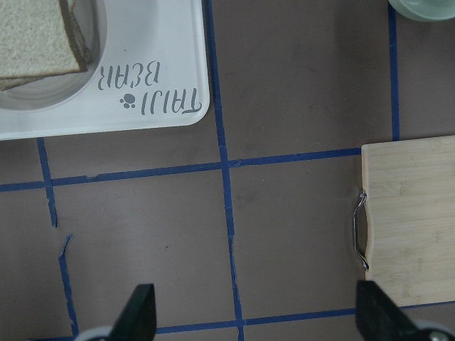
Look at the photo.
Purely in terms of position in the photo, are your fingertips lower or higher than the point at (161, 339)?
higher
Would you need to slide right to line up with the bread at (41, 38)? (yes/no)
no
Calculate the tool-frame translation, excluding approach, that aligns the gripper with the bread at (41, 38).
190 millimetres left and 165 millimetres up
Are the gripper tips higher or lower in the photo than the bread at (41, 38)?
lower
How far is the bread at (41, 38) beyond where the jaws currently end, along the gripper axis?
170 millimetres
